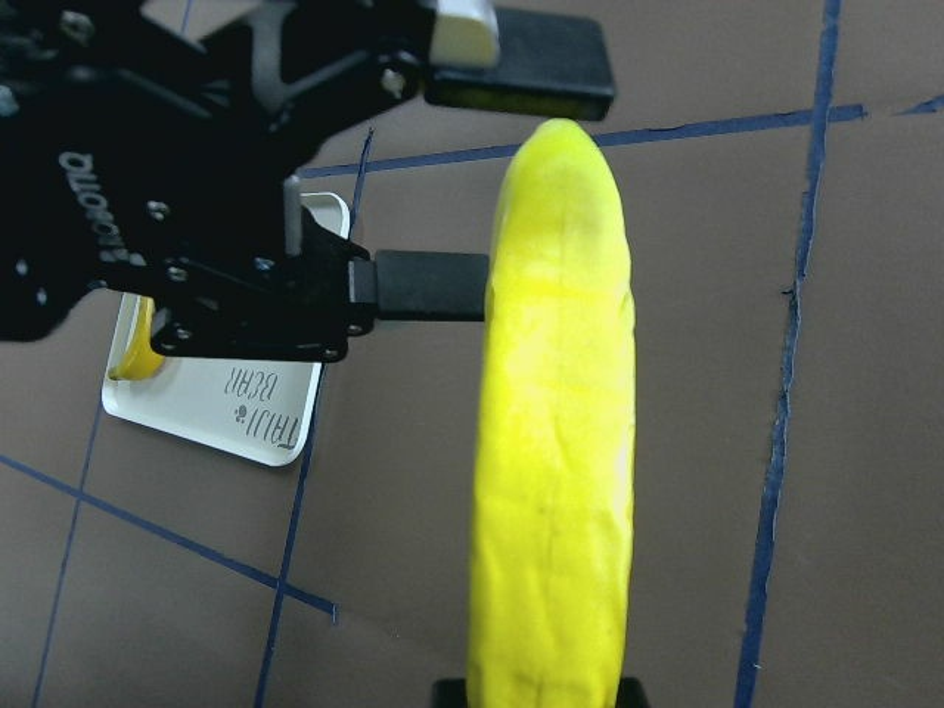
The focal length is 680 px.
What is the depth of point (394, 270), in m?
0.235
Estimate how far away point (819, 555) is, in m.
0.377
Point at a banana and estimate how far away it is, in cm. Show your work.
Location: (552, 515)
Endpoints: (479, 411), (634, 419)
Size in pixels = √((634 - 479)² + (419 - 411)²) = 155 px
Real size ≈ 3.0 cm
Depth = focal length · real size / size in pixels = 680 · 3.0 / 155 = 13.2 cm
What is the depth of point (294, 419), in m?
0.646
